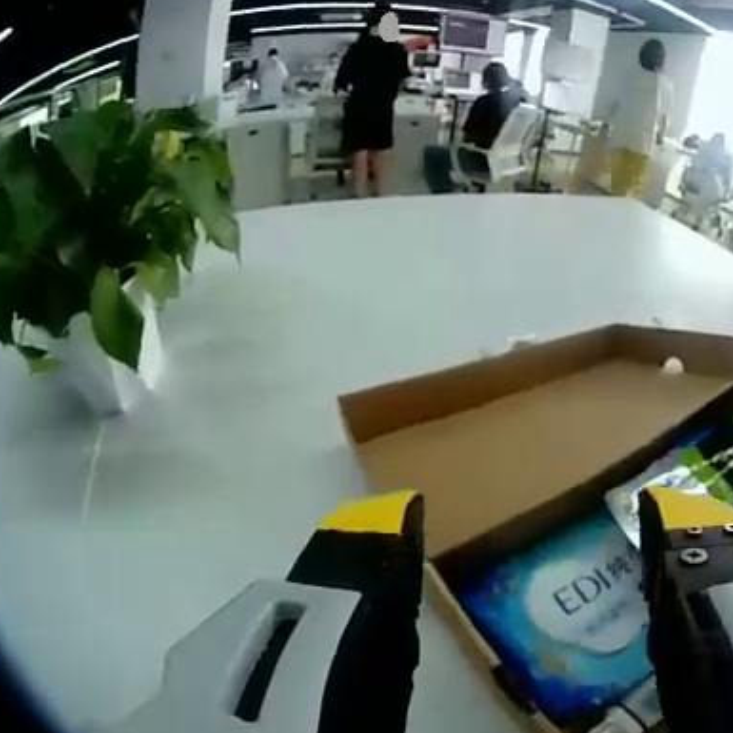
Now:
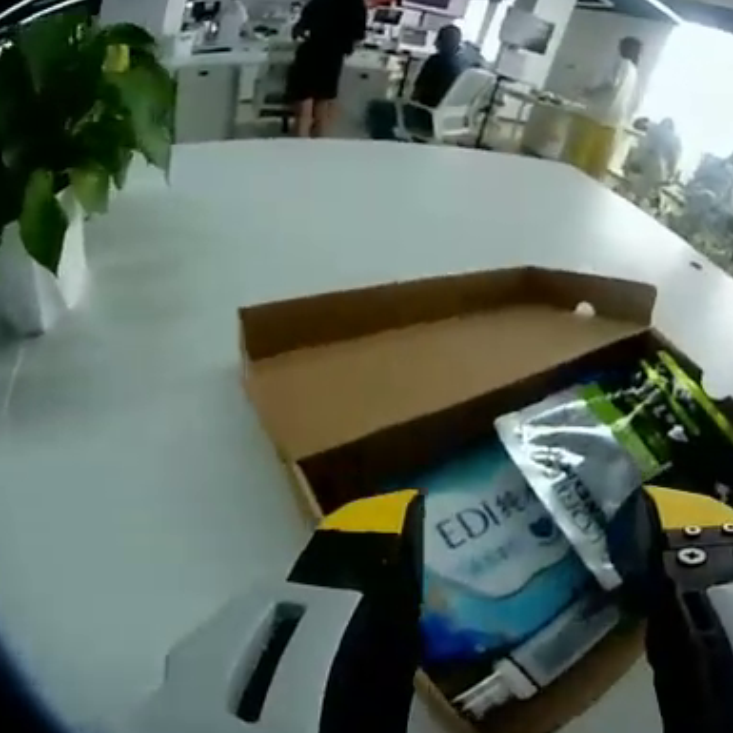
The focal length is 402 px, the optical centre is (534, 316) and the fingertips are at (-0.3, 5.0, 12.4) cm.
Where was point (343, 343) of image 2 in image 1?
[445, 420]
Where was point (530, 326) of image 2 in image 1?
[625, 391]
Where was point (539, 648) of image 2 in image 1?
[646, 694]
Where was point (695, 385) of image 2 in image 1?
out of view
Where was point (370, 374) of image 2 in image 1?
[481, 456]
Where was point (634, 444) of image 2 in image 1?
[732, 501]
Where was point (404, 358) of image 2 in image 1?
[510, 434]
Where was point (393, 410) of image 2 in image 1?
[511, 493]
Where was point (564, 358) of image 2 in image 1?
[664, 427]
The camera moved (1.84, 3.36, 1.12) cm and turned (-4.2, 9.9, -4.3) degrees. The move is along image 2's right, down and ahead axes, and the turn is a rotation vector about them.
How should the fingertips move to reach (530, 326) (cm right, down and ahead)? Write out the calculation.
Same point in image 1: (625, 391)
Lens distortion: small
Without the rotation = (625, 391) rotated by (4.2, -9.9, 4.3) degrees = (549, 363)
Disparity in y = 363 - 326 = 37 px
Pixels from centre = 363 - 316 = 47 px
Depth = (focal length × move down - pixels from centre × move ahead) / disparity = (402 × 3.36 - 47 × 1.12) / 37 = (1350.72 - 52.64) / 37 = 1298.08 / 37 = 35.1 cm
Right of the camera = (x - centre x) × depth / focal length = (530 - 534) × 35.1 / 402 = -0.3 cm
Down from the camera = (y - centre y) × depth / focal length = (326 - 316) × 35.1 / 402 = 0.9 cm
From the fingertips = (right, down, depth) - fingertips = (-0.3, 0.9, 35.1) - (-0.3, 5.0, 12.4) = (0.0, -4.1, 22.7) cm
Between the fingers? no
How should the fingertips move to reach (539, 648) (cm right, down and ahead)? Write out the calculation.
Same point in image 1: (646, 694)
Lens distortion: too large to triangulate
Depth ≈ 15.6 cm
Right of the camera ≈ 0.3 cm
Down from the camera ≈ 17.2 cm
From the fingertips = (right, down, depth) - fingertips = (0.3, 17.2, 15.6) - (-0.3, 5.0, 12.4) = (0.6, 12.2, 3.2) cm
Between the fingers? no
